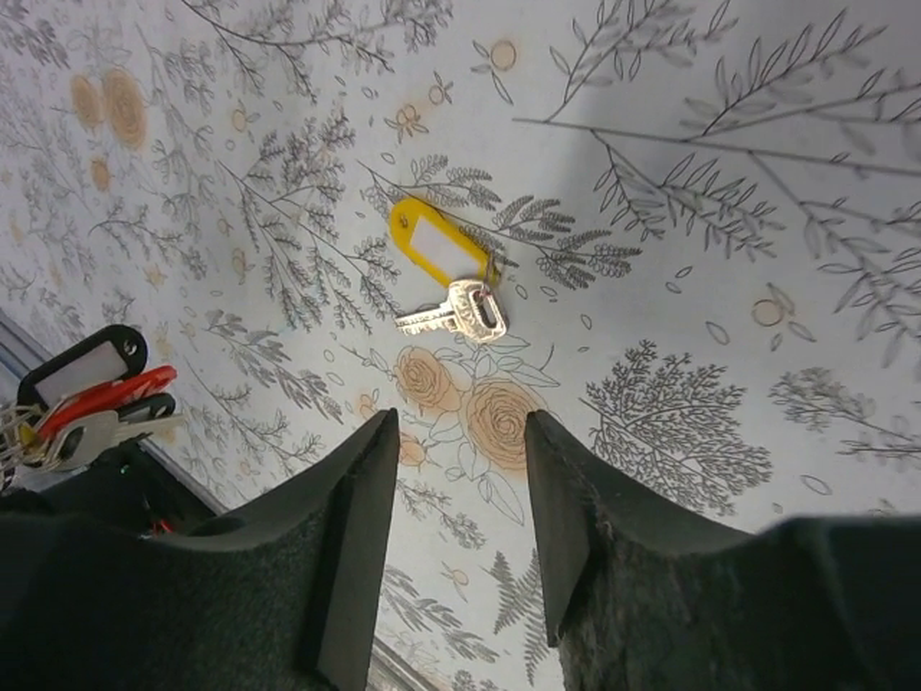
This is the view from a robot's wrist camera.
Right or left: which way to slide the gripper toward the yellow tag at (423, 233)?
left
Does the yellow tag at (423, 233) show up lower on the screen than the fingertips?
no
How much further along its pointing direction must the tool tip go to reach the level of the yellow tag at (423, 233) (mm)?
about 83 mm
